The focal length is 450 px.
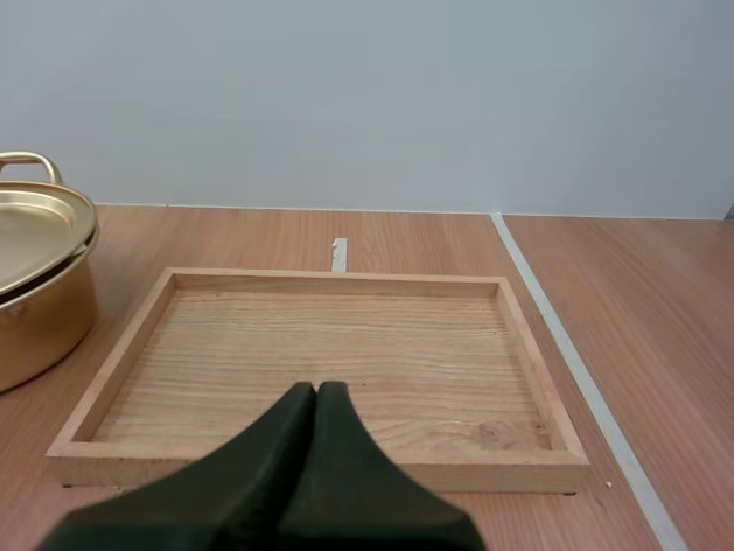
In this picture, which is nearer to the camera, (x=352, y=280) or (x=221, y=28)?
(x=352, y=280)

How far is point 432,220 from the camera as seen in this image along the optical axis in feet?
1.55

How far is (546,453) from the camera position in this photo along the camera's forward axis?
0.22 meters

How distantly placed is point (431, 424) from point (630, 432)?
120mm

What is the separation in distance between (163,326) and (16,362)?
82mm

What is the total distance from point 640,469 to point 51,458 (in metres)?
0.30

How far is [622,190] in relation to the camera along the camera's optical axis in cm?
47.3

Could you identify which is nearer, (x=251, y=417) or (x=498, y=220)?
(x=251, y=417)

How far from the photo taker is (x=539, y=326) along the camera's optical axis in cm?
33.8

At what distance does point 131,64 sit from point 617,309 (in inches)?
18.05

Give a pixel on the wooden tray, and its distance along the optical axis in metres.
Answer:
(344, 350), 0.298 metres

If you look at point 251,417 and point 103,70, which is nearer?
point 251,417

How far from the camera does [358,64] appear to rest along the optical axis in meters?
0.40

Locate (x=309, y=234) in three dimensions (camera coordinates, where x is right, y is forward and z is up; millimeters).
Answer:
(-55, 439, 40)

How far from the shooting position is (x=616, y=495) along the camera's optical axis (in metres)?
0.23

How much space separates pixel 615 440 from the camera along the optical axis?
0.845ft

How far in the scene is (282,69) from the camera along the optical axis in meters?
0.40

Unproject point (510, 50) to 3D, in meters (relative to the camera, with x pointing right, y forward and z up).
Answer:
(0.124, 0.389, 0.195)
